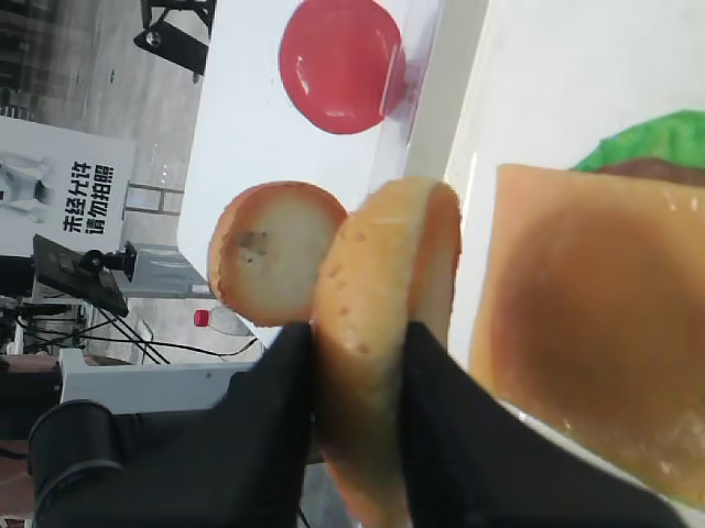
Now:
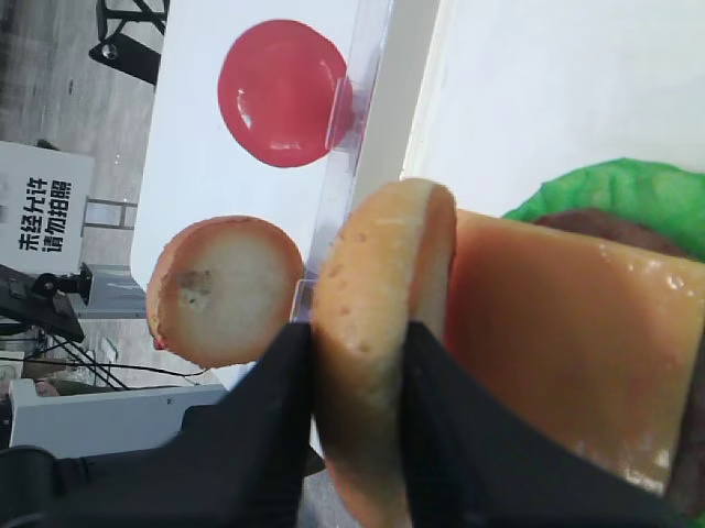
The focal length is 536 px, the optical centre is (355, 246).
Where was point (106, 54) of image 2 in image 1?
[150, 41]
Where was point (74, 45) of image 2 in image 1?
[116, 35]
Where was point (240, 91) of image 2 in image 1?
[299, 58]
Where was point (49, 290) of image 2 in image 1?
[95, 266]
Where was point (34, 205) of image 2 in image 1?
[78, 188]
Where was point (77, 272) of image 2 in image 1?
[122, 250]
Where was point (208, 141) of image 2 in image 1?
[257, 117]
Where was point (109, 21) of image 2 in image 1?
[154, 9]
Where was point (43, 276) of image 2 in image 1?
[90, 253]
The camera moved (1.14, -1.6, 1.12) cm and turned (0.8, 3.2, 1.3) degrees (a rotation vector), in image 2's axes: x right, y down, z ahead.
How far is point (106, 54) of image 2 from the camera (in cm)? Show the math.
Match in image 1: (150, 41)
Lens distortion: small
Without the rotation = (150, 41) rotated by (-0.8, -3.2, -1.3) degrees = (111, 50)
Disparity in x = 111 - 106 = 5 px, too small to triangulate
Depth by eye ≈ 192.0 cm
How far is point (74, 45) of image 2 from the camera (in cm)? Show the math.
Match in image 1: (116, 35)
Lens distortion: small
Without the rotation = (116, 35) rotated by (-0.8, -3.2, -1.3) degrees = (76, 44)
Disparity in x = 76 - 74 = 2 px, too small to triangulate
Depth by eye ≈ 603.3 cm
